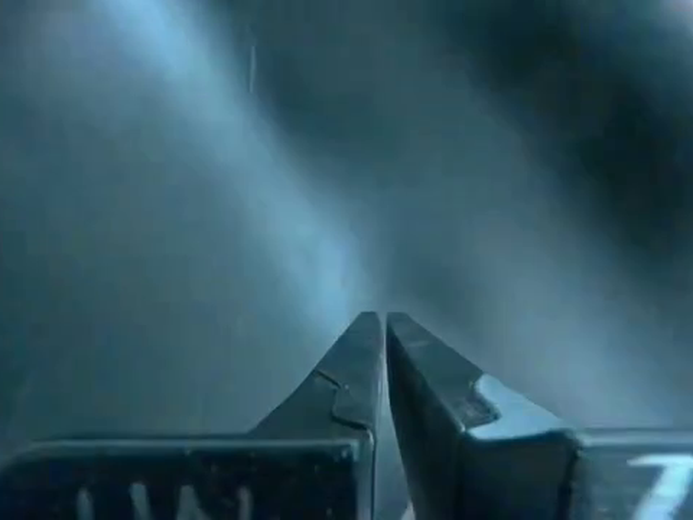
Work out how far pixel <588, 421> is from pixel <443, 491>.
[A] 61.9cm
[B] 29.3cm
B
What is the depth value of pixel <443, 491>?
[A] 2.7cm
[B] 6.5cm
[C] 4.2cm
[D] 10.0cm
B
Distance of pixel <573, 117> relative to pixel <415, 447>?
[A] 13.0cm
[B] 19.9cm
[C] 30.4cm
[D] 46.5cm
C
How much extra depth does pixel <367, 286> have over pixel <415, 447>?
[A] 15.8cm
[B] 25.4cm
B
